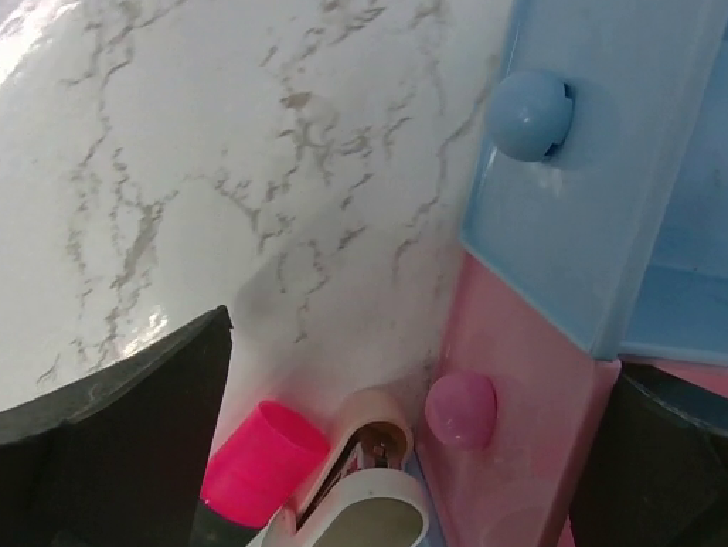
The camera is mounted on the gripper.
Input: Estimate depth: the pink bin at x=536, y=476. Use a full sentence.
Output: The z-distance from the camera to the pink bin at x=536, y=476 is 0.116 metres.
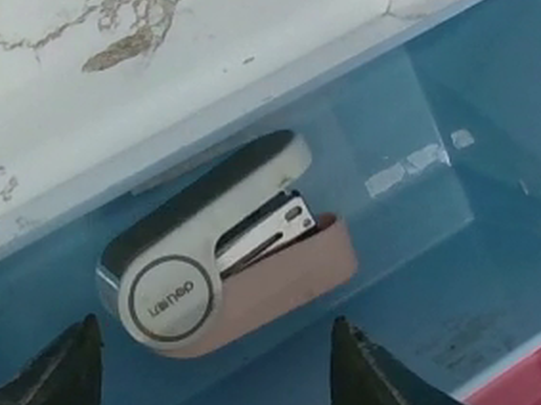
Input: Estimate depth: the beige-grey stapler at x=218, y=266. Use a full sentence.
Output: The z-distance from the camera to the beige-grey stapler at x=218, y=266 is 0.181 metres.
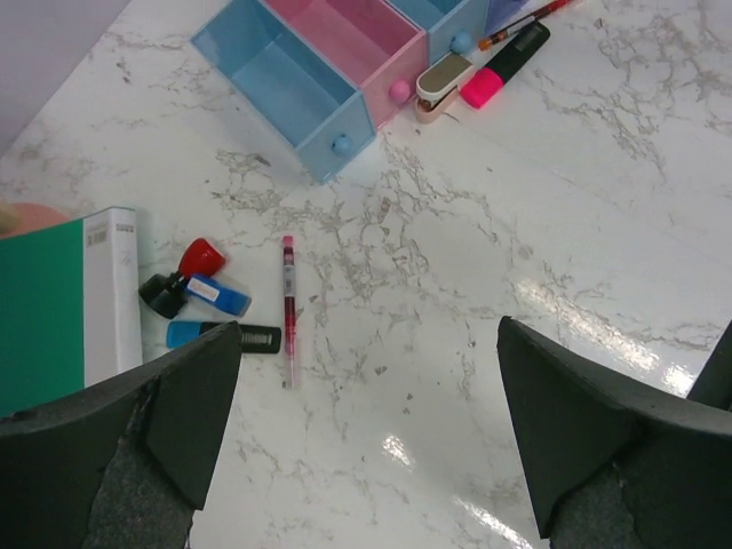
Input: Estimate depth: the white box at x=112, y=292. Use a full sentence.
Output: The z-distance from the camera to the white box at x=112, y=292 is 0.394 metres.
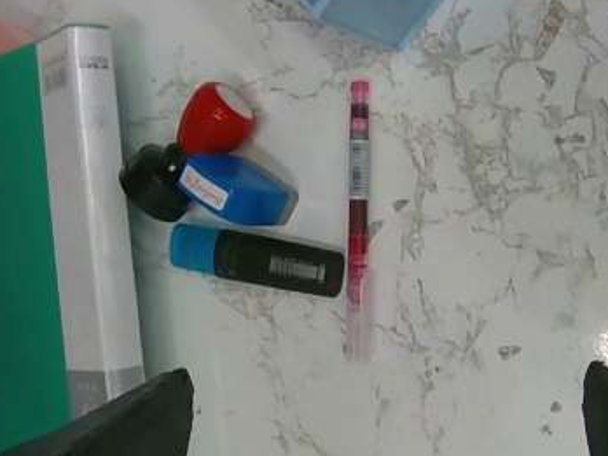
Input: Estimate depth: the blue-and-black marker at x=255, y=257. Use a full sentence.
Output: The z-distance from the camera to the blue-and-black marker at x=255, y=257 is 0.372 metres.
